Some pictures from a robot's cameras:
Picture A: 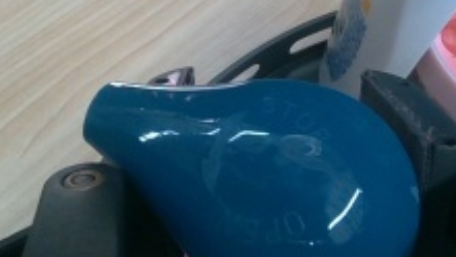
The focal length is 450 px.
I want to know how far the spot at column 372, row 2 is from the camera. Depth: 0.162 meters.
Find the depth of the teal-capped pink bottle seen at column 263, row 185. Its depth is about 0.073 meters.
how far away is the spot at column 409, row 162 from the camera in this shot Its depth is about 0.078 meters.
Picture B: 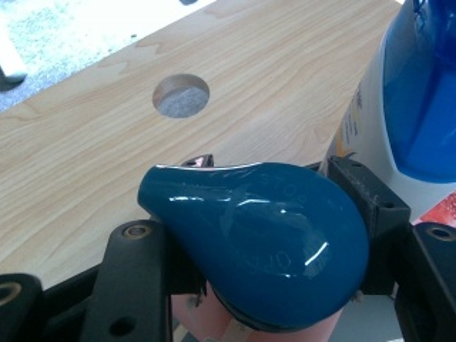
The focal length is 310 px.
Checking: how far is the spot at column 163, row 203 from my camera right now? 0.082 meters from the camera.
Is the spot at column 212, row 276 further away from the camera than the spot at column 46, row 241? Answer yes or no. No
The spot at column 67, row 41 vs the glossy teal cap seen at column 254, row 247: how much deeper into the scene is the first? It's 1.141 meters deeper.
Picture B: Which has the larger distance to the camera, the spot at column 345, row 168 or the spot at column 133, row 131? The farther one is the spot at column 133, row 131.
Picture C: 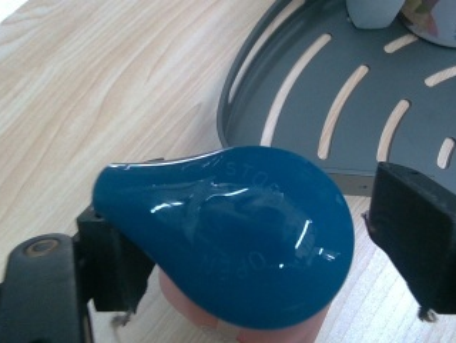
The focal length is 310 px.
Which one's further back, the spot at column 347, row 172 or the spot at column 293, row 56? That's the spot at column 293, row 56.
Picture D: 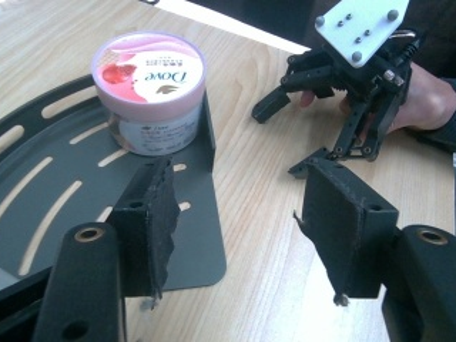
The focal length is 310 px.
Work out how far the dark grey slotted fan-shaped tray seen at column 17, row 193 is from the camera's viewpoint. Depth: 0.256 meters.
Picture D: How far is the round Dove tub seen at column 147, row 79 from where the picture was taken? I'd estimate 0.249 meters.
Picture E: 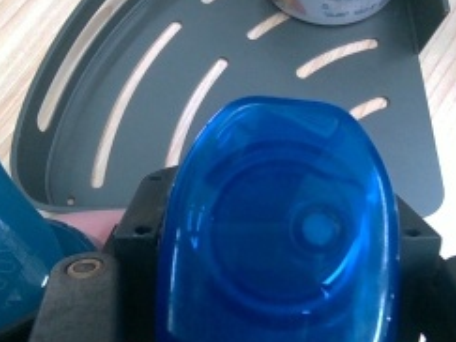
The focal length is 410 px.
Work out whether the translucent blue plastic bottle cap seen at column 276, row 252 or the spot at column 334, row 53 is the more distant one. The spot at column 334, row 53 is the more distant one.
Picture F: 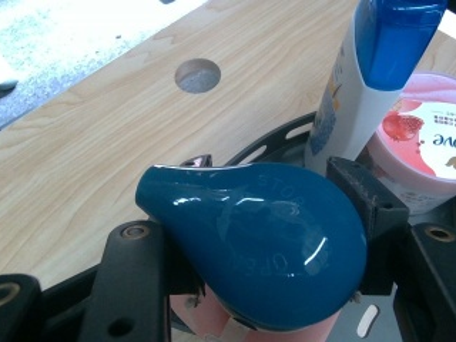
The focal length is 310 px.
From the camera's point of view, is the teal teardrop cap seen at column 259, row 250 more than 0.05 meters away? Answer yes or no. Yes
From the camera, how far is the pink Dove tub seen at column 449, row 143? Roughly 0.205 meters from the viewpoint.
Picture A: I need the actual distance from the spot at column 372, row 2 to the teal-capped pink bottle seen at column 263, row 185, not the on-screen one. Around 0.116 meters, point to point.
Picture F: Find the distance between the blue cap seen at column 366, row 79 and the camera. It's about 0.152 meters away.
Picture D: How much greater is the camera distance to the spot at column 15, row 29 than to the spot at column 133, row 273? 0.298 meters, approximately.
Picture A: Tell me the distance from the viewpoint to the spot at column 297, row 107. The camera is 0.079 meters from the spot at column 297, row 107.
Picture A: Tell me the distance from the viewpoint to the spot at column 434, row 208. Around 0.080 meters.
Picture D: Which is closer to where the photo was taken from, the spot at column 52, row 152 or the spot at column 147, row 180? It's the spot at column 147, row 180.
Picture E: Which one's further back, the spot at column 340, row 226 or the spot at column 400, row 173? The spot at column 400, row 173 is further away.
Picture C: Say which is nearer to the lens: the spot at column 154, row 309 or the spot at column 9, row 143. The spot at column 154, row 309 is closer.
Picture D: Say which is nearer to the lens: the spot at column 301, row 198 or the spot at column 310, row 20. The spot at column 301, row 198 is in front.
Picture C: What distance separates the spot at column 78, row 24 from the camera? I'd say 0.267 meters.
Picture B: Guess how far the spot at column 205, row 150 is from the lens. 0.246 meters.
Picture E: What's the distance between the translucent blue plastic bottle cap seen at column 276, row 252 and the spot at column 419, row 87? Somewhere around 0.213 meters.
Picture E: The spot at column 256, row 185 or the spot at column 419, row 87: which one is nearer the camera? Going with the spot at column 256, row 185.
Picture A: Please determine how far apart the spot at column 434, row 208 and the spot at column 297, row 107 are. Straight line: 0.030 meters.
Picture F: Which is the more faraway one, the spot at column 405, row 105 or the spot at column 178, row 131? Farther: the spot at column 178, row 131
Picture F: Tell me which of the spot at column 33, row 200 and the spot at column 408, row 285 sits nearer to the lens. Pretty sure it's the spot at column 408, row 285.
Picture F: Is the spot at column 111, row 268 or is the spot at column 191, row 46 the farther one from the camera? Probably the spot at column 191, row 46.
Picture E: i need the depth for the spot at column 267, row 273 It's 0.071 meters away.
